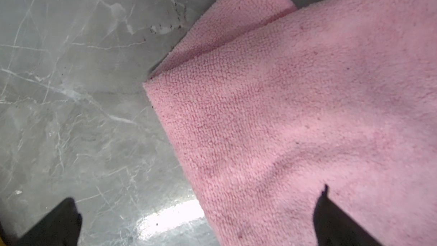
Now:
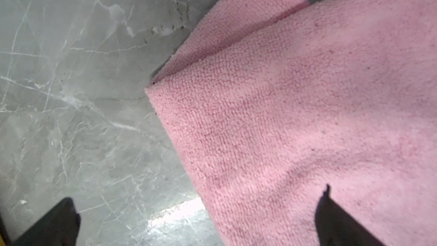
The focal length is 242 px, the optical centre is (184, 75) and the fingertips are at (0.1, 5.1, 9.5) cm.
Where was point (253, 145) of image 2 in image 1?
[242, 137]
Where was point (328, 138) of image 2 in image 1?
[311, 132]
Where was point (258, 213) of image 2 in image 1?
[245, 202]
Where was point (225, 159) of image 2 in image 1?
[216, 150]
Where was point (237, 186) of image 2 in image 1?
[226, 176]
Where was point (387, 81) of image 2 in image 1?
[364, 81]
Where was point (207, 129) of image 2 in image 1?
[200, 122]
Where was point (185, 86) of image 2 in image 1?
[181, 80]
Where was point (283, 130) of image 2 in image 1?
[270, 124]
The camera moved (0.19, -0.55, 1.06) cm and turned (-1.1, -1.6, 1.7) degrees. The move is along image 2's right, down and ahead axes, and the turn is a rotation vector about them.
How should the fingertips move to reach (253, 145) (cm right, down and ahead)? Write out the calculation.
Same point in image 1: (242, 137)
Lens distortion: small
Without the rotation = (242, 137) rotated by (1.1, 1.6, -1.7) degrees = (251, 131)
Shift in y = 131 − 145 = -14 px
Pixels from centre = 131 − 75 = 56 px
Depth = (focal length × move down − pixels from centre × move ahead) ÷ shift = (242 × (-0.55) − 56 × 1.06) ÷ (-14) = (-133.1 − 59.36) ÷ (-14) = -192.46 ÷ (-14) = 13.7 cm
Right of the camera ≈ 3.9 cm
Down from the camera ≈ 3.7 cm
From the fingertips = (right, down, depth) − fingertips = (3.9, 3.7, 13.7) − (0.1, 5.1, 9.5) = (3.8, -1.4, 4.2) cm
If I closed now, would that point be between the fingertips? no
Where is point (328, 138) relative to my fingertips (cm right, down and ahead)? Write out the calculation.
Same point in image 1: (311, 132)
Lens distortion: small
Without the rotation = (311, 132) rotated by (1.1, 1.6, -1.7) degrees = (321, 124)
Shift in y = 124 − 138 = -14 px
Pixels from centre = 124 − 75 = 49 px
Depth = (focal length × move down − pixels from centre × move ahead) ÷ shift = (242 × (-0.55) − 49 × 1.06) ÷ (-14) = (-133.1 − 51.94) ÷ (-14) = -185.04 ÷ (-14) = 13.2 cm
Right of the camera ≈ 7.9 cm
Down from the camera ≈ 3.2 cm
From the fingertips = (right, down, depth) − fingertips = (7.9, 3.2, 13.2) − (0.1, 5.1, 9.5) = (7.8, -1.9, 3.7) cm
If I closed now, would that point be between the fingertips? no
